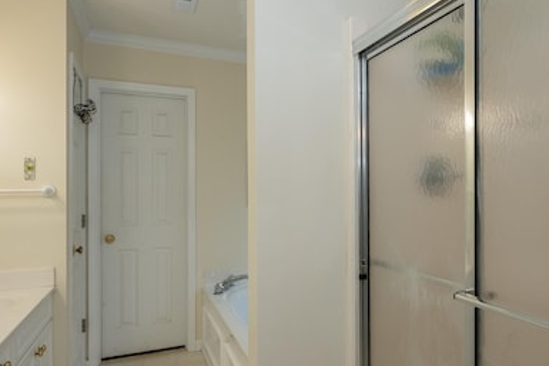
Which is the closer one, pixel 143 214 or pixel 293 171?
pixel 293 171

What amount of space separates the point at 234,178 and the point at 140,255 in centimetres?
98

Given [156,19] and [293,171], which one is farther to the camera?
[156,19]

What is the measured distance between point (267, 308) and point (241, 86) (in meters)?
2.38

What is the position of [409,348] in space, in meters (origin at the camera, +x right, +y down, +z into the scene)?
(0.47, 0.58, 1.20)

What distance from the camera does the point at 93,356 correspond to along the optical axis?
2.94m

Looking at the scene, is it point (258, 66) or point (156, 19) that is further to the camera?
point (156, 19)

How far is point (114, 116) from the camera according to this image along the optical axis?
3.11 meters

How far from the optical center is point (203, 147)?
10.6 feet

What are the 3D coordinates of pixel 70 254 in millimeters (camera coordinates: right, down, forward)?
(-1198, 434, 2398)

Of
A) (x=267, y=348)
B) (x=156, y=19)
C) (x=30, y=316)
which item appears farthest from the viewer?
(x=156, y=19)

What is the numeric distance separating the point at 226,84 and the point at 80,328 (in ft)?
7.21

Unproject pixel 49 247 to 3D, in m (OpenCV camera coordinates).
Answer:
(-1.26, 0.37, 2.29)

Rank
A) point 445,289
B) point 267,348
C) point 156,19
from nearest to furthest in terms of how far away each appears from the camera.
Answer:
point 445,289 → point 267,348 → point 156,19

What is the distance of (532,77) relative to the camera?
2.56ft

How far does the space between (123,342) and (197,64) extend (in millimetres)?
2341

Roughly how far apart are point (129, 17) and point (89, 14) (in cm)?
26

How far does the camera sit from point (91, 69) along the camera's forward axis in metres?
3.04

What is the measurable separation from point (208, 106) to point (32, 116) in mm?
1271

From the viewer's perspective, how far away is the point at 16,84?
2.28 m

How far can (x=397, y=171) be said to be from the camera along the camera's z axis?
1.29m

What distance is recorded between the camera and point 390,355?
130 cm

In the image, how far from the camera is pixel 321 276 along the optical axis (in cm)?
143
